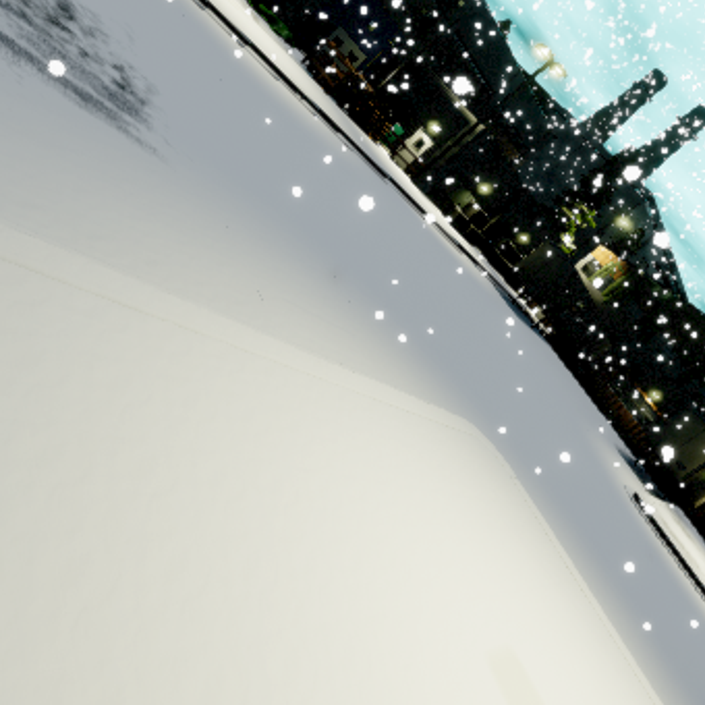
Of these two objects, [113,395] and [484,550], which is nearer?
[113,395]

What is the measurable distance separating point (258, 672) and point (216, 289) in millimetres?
4319

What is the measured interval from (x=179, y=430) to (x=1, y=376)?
1.23 m

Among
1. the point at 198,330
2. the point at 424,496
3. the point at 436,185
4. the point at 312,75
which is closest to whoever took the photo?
the point at 198,330

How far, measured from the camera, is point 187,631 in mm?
3603

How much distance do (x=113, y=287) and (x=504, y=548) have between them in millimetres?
5850

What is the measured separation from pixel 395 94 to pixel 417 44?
322 cm

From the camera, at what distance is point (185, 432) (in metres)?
4.66

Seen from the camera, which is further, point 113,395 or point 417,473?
point 417,473

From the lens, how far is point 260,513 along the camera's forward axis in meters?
4.77

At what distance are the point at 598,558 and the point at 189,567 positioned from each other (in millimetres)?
11805

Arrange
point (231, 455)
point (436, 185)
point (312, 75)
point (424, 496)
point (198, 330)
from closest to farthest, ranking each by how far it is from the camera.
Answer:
point (231, 455)
point (198, 330)
point (424, 496)
point (312, 75)
point (436, 185)

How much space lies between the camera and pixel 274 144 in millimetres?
14683

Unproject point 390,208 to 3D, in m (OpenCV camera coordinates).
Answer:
(1.43, -5.32, 23.70)

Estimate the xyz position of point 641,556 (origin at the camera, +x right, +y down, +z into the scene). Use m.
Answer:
(7.86, 5.44, 18.04)

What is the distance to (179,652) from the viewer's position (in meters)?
3.50

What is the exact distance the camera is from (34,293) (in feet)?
14.2

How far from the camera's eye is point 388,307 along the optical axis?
13199mm

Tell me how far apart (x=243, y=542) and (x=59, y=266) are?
2240 millimetres

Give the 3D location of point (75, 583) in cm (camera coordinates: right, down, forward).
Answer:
(-126, 104, 325)

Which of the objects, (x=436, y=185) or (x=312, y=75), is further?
(x=436, y=185)

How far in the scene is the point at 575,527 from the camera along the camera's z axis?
1383cm

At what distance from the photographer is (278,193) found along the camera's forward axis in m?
12.1
